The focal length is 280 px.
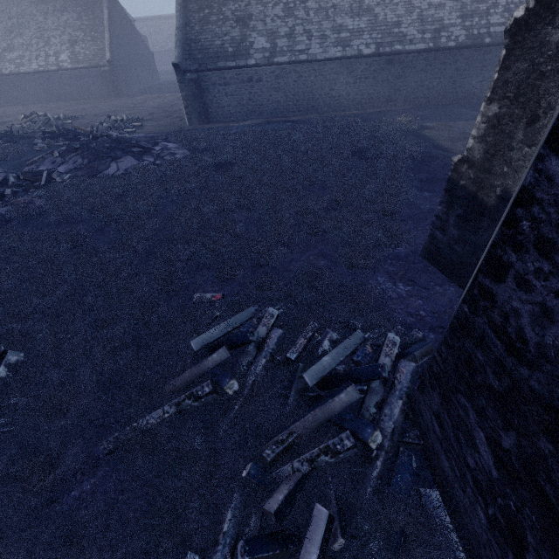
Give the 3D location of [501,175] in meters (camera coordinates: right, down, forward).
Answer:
(3.48, -1.63, 4.37)

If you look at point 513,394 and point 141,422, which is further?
point 141,422

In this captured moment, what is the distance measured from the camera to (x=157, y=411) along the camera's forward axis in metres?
3.82

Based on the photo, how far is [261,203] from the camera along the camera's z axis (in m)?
8.57

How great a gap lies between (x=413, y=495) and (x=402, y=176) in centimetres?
876

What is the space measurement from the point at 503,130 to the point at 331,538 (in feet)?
19.0

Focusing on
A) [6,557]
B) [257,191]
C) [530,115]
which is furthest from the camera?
[257,191]

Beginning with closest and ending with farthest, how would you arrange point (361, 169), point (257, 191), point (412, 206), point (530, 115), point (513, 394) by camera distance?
point (513, 394) → point (530, 115) → point (412, 206) → point (257, 191) → point (361, 169)

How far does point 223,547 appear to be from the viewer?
2.76 meters

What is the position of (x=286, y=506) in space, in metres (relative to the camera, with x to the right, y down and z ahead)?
(0.07, 2.36, 2.90)

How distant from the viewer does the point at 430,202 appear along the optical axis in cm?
847

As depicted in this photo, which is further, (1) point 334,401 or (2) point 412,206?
(2) point 412,206

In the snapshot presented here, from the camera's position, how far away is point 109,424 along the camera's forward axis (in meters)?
4.04

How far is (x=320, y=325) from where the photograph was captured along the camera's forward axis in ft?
15.9

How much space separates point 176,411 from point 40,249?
662 centimetres

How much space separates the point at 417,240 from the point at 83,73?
128 feet

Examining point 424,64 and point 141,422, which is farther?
point 424,64

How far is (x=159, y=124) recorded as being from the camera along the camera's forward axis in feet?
62.9

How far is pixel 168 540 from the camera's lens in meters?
2.93

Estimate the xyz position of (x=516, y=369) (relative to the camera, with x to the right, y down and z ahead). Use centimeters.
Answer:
(167, 64, 196)

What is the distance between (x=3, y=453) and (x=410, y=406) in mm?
5401

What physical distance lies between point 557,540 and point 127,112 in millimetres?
30634

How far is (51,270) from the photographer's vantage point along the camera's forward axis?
6.41 m
